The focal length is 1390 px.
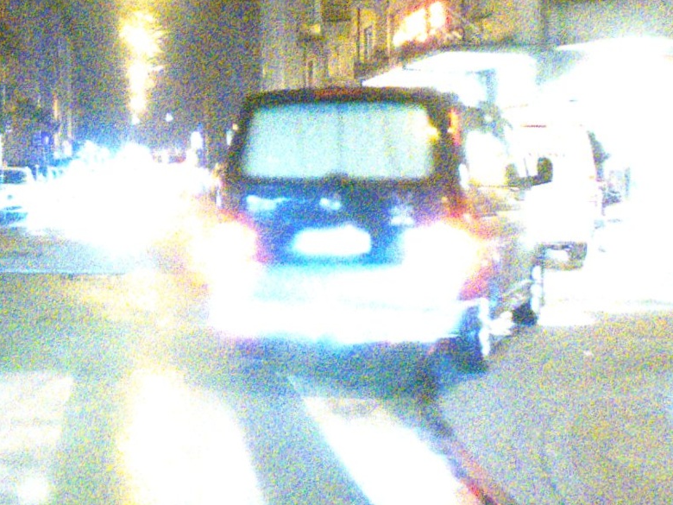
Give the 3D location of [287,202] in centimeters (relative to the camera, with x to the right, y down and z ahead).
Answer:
(-33, -32, 940)

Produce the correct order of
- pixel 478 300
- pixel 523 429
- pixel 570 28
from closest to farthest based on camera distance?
1. pixel 523 429
2. pixel 478 300
3. pixel 570 28

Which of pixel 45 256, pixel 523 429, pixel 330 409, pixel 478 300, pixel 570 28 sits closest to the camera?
pixel 523 429

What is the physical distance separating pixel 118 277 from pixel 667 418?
11.7 metres

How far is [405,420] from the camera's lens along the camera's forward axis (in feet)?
26.9

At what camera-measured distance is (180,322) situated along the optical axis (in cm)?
1260

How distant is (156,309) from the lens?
13.6 meters

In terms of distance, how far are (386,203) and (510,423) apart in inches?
69.2

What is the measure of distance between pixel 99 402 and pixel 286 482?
2370 millimetres

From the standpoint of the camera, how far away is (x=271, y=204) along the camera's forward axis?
9.38 m

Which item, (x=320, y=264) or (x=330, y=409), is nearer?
(x=330, y=409)

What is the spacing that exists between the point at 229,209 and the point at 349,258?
0.89 m

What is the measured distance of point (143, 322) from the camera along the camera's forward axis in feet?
40.6

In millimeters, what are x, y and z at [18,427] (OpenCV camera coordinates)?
(-1796, 948, 7801)

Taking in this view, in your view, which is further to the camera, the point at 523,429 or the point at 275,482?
the point at 523,429

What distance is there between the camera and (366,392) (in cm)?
920

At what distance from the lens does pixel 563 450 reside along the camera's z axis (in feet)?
24.3

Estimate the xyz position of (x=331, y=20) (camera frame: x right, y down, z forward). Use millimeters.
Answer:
(-186, -8735, 55047)

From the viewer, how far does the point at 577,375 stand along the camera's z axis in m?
9.85

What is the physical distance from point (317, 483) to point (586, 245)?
12476mm

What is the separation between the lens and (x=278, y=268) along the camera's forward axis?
941 centimetres

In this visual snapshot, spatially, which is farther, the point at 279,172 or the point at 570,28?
the point at 570,28

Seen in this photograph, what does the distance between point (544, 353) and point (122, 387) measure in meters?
3.39
